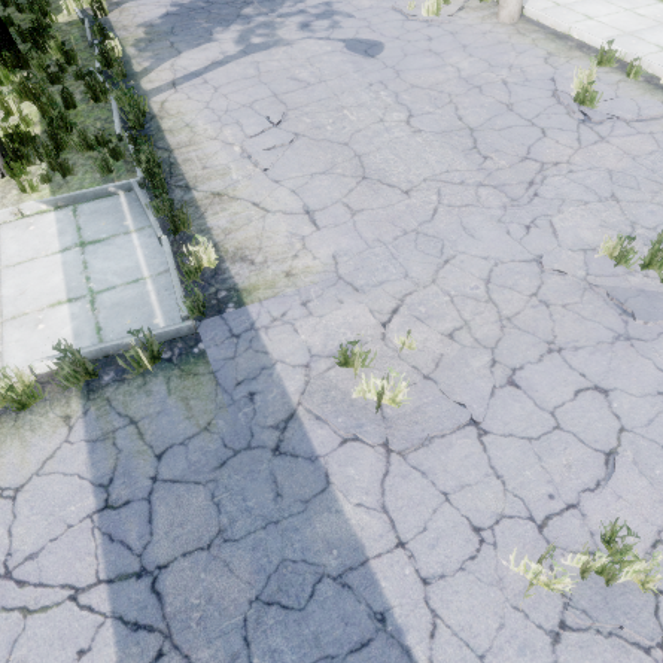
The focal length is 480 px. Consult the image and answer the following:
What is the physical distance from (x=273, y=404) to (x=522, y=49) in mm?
9266

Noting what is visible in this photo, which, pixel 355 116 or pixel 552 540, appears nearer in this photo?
pixel 552 540

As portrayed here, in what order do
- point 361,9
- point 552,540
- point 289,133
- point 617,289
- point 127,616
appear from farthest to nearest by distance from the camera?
point 361,9
point 289,133
point 617,289
point 552,540
point 127,616

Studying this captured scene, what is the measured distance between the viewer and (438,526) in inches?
144

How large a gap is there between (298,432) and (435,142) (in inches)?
214

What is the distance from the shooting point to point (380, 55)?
32.7 feet

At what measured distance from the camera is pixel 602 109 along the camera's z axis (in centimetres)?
810

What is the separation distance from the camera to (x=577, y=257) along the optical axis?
570cm

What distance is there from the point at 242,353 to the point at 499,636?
335 centimetres

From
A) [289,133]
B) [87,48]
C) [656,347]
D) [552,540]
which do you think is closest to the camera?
[552,540]

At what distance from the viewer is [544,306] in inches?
205

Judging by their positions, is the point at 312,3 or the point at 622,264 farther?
the point at 312,3

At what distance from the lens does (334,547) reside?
11.8ft

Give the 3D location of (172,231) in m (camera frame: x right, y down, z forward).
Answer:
(-2.08, -1.28, 6.40)

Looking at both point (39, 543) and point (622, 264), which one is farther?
point (622, 264)

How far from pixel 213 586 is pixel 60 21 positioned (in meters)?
13.9

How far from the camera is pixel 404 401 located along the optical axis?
14.6ft

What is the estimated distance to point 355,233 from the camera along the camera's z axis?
621 centimetres

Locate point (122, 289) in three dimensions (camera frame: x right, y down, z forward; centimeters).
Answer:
(-245, -46, 568)

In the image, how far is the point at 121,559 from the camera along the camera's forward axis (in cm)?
360

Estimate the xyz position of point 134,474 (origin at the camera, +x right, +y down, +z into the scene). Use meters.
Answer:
(-1.71, 1.26, 4.08)

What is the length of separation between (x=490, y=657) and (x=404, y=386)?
2100mm

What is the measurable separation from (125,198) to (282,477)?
4960 mm
